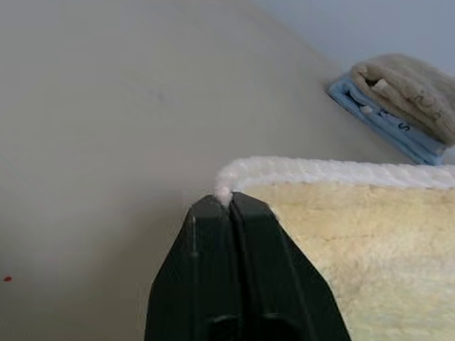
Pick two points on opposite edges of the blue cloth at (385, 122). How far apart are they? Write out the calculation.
Actual size ≈ 15.4 cm
Endpoints: (331, 84), (441, 161)
Apparent size = √((441 - 331)² + (161 - 84)²) = 134 px
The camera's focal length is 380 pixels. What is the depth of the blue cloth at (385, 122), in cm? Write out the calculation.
Distance from the camera = focal length × actual size / apparent size = 380 × 15.4 / 134 = 43.7 cm
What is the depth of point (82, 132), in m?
0.171
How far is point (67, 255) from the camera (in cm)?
12.2
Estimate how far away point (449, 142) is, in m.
0.421
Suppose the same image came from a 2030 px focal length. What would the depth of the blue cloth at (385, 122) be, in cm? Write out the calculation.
Distance from the camera = focal length × actual size / apparent size = 2030 × 15.4 / 134 = 233.3 cm
